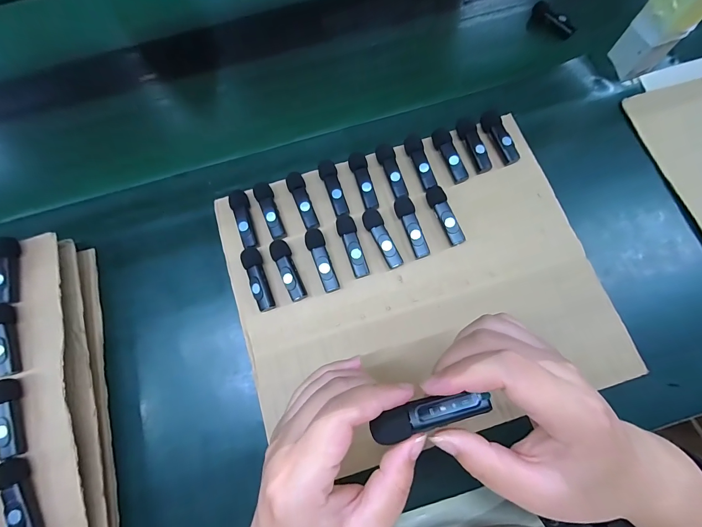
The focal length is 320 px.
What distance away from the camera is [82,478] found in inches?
10.64

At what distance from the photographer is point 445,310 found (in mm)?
309

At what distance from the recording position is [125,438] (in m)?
0.314

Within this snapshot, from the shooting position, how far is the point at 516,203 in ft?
1.106

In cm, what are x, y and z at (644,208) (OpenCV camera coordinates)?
(32.6, -6.1, 35.3)

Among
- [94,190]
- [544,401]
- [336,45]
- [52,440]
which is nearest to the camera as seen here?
[544,401]

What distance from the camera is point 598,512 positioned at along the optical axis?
0.150m

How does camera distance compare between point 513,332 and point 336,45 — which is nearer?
point 513,332

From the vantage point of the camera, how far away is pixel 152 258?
36.1 cm

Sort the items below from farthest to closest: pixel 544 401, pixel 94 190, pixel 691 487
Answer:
1. pixel 94 190
2. pixel 691 487
3. pixel 544 401

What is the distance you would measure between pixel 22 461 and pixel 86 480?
5.4 cm

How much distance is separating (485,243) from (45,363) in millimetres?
433

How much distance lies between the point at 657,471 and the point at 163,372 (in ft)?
1.314

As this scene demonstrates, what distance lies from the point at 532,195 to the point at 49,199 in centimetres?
132.7

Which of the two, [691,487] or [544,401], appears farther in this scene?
[691,487]

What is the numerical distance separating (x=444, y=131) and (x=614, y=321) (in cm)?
25.5

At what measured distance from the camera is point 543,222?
330 millimetres

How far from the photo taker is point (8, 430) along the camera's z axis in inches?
10.46

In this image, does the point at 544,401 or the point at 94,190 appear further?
the point at 94,190

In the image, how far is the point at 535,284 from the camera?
12.42 inches

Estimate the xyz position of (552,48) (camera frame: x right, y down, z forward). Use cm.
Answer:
(28.6, -30.6, 45.1)

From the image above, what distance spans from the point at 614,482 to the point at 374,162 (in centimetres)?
30.7

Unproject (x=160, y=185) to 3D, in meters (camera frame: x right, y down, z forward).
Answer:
(-0.223, -0.092, 0.372)
